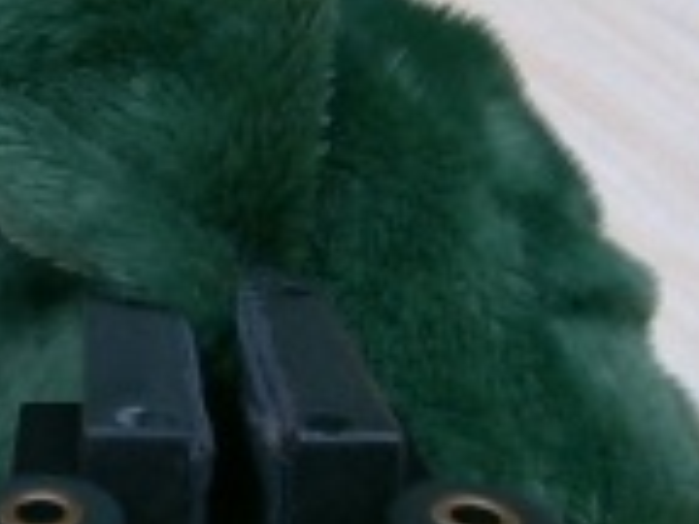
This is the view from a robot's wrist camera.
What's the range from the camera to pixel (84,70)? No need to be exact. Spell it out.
nine centimetres
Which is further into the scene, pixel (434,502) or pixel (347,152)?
pixel (347,152)
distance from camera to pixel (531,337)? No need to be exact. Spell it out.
eleven centimetres
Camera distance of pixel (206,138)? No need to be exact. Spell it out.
nine centimetres
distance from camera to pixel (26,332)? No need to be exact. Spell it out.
ten centimetres
